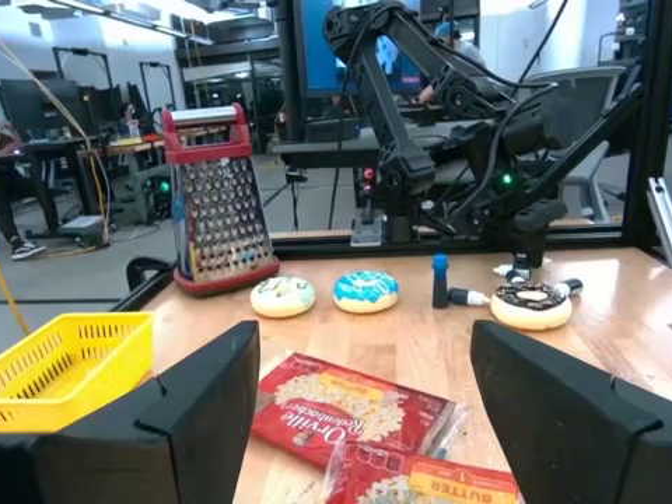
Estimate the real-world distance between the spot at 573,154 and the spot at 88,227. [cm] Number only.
398.9
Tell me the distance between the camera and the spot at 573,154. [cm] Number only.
66.9
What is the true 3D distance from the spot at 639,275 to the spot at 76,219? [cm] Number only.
453.5
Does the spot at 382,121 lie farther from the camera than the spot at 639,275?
yes
